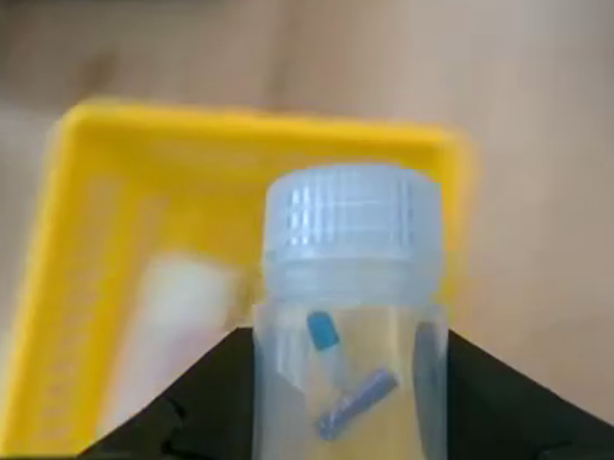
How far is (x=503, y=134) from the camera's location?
186 mm

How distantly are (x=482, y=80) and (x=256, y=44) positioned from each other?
8.5 cm

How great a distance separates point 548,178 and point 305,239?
126 mm

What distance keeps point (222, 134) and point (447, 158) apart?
0.190 ft

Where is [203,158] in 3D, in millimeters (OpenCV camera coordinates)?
(-31, -21, 162)

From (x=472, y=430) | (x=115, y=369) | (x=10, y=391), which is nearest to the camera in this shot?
(x=472, y=430)

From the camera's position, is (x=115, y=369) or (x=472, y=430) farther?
(x=115, y=369)

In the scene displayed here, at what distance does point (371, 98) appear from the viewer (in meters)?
0.199

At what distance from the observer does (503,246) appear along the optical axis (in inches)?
7.03

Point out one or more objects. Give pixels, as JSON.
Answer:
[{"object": "clear pill bottle", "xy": [350, 359]}]

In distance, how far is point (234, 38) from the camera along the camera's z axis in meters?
0.218

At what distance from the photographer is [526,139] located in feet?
0.604

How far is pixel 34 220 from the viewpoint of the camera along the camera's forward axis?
0.727 ft

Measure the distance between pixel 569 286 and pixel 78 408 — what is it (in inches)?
6.17

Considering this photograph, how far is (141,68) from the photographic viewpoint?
8.85 inches

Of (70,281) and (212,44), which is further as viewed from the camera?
(212,44)

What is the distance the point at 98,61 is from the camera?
23.1 centimetres

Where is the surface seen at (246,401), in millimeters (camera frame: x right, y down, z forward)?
(-9, 26, 82)
